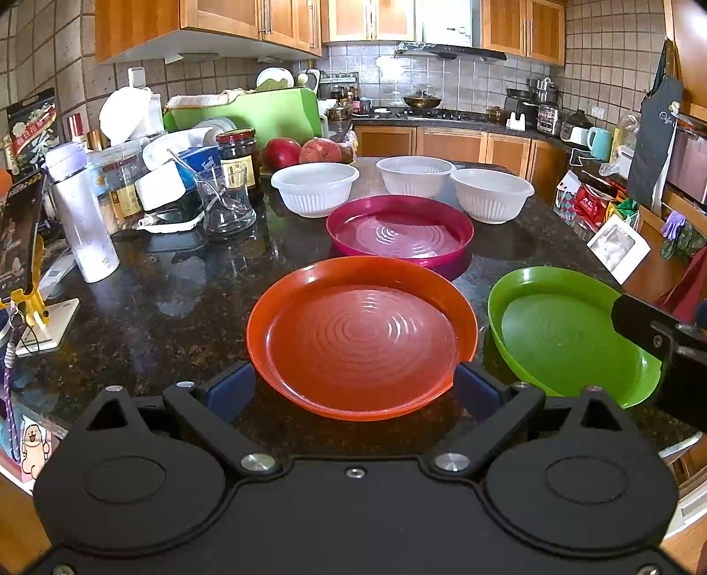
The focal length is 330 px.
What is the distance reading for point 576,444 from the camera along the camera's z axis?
0.057 m

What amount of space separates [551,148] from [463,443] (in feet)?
9.923

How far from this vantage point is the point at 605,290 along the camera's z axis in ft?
0.934

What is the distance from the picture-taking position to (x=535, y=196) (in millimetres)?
561

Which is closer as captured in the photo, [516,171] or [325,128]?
[325,128]

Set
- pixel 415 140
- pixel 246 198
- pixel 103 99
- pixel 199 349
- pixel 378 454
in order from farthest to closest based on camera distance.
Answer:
1. pixel 415 140
2. pixel 103 99
3. pixel 246 198
4. pixel 199 349
5. pixel 378 454

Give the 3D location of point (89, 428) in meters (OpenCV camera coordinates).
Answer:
(-0.072, 0.037, 0.060)

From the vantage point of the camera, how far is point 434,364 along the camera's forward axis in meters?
0.246

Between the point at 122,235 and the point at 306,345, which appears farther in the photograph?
the point at 122,235

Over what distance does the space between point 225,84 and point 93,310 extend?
1.647 metres

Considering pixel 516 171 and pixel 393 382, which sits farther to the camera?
pixel 516 171

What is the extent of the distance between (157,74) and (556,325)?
4.625 feet

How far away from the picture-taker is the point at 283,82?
5.457ft

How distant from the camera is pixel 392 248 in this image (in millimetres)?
387

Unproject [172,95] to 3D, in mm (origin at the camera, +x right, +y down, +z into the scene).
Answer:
(-753, -784, 1018)

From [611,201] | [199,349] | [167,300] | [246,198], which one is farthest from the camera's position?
[611,201]

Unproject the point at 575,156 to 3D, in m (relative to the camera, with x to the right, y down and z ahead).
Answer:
(1.557, -0.940, 1.839)

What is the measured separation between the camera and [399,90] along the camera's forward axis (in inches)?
105.14

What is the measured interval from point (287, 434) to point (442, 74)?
10.634 feet

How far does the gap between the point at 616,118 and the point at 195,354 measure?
267.4cm

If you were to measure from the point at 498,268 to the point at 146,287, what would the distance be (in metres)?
0.420

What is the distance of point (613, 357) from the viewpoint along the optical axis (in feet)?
0.766

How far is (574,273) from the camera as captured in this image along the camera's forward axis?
30.5cm
